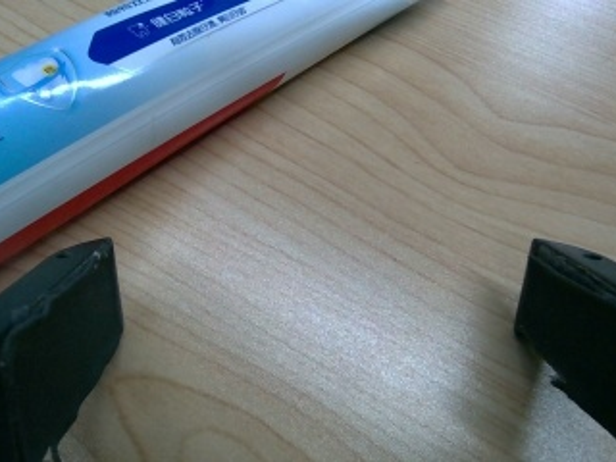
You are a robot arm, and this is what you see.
<question>Camera-to-toothpaste tube @ column 66, row 106 range (inches)? Format: JSON</question>
<answer>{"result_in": 3.4}</answer>
<question>Give me the depth of the spot at column 505, row 410. In inches, please. Format: JSON</question>
<answer>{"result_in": 3.7}</answer>
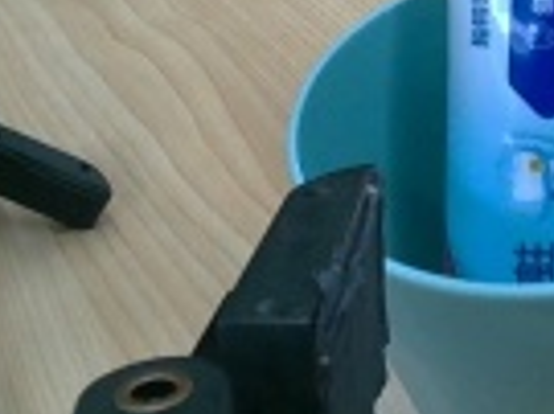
<question>Camera-to-spot at column 285, row 43 range (inches)? Format: JSON</question>
<answer>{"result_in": 14.1}</answer>
<question>Give me the depth of the teal mug @ column 539, row 370. In inches, please. Format: JSON</question>
<answer>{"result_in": 5.4}</answer>
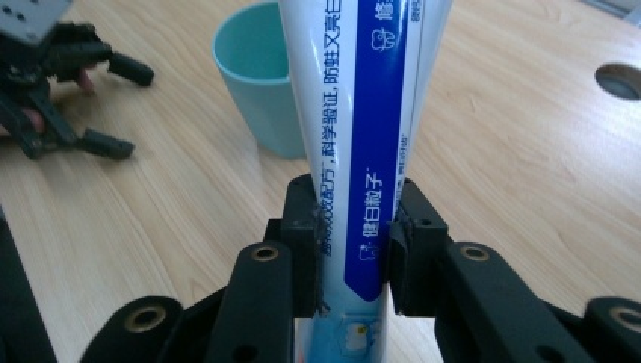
<question>Camera-to-spot at column 594, row 94 range (inches)? Format: JSON</question>
<answer>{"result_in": 12.2}</answer>
<question>Give me the depth of the toothpaste tube @ column 362, row 152. In inches, please. Format: JSON</question>
<answer>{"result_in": 2.9}</answer>
